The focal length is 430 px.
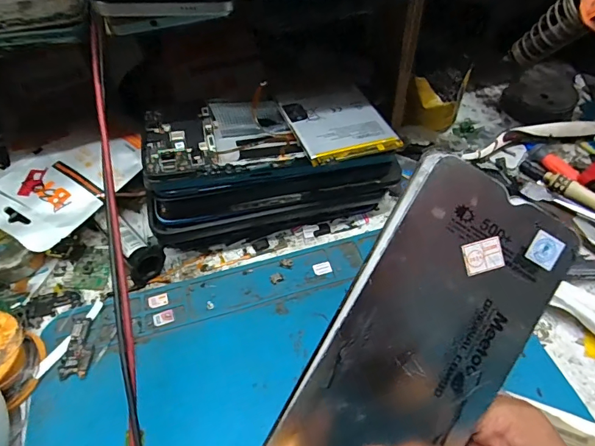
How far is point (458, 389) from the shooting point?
0.166 meters

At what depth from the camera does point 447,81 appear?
375mm

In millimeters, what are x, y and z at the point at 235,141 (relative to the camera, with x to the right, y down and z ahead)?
(-40, -54, 277)

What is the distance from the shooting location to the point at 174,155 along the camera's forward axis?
0.261 m

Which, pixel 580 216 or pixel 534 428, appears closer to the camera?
pixel 534 428

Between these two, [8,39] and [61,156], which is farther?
[61,156]

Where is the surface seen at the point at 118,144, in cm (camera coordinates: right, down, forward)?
(-13.3, -5.9, 32.0)

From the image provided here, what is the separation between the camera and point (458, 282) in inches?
6.42

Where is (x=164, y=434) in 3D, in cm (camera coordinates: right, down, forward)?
(-7.3, 11.6, 24.0)

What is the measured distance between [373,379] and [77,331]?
8.01 inches

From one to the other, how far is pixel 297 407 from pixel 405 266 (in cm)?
6.7

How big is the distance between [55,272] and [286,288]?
16.6 cm

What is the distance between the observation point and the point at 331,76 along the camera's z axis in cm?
32.3

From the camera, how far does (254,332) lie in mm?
274

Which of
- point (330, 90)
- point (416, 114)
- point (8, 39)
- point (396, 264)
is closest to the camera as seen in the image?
point (396, 264)

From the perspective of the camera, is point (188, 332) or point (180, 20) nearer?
point (180, 20)

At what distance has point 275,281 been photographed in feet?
0.972

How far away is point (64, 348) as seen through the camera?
27.0 centimetres

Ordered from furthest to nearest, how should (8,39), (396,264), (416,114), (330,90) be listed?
1. (416,114)
2. (330,90)
3. (8,39)
4. (396,264)

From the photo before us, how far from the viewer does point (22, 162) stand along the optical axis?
0.314 m

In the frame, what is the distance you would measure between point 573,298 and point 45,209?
0.350 meters

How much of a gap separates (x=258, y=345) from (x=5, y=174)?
0.218 metres

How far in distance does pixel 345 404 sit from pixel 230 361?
119 mm
